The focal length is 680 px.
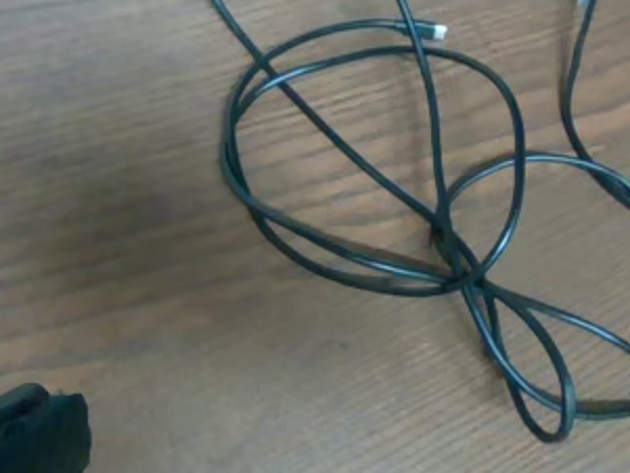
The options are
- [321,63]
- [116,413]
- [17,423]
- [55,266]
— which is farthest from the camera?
[321,63]

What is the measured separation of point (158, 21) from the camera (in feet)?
1.250

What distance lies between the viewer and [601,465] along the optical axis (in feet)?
1.028

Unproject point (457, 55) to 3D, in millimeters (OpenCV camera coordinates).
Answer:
(85, -109, 395)

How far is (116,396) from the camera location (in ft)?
0.999

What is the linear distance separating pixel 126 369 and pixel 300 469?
0.086m

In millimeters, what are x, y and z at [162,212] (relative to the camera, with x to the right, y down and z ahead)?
(-72, -12, 338)

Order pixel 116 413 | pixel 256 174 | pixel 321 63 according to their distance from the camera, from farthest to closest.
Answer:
pixel 321 63 > pixel 256 174 > pixel 116 413

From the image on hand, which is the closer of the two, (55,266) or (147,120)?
(55,266)

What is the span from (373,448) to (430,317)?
2.65 inches

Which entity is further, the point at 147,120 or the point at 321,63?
the point at 321,63

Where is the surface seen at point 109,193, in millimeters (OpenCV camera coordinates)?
(-97, -21, 339)

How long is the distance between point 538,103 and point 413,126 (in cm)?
8.3

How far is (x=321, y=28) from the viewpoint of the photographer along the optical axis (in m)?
0.391

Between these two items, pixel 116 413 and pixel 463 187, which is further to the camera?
pixel 463 187

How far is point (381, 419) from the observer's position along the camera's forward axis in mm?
312

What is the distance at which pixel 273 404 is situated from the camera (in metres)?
0.310

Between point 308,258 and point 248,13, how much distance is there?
153mm

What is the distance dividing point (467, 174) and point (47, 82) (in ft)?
0.735

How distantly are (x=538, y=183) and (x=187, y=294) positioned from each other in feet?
0.645

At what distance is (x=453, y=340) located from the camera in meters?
0.330

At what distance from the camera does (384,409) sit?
0.314 metres

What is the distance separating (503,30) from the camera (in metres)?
0.410
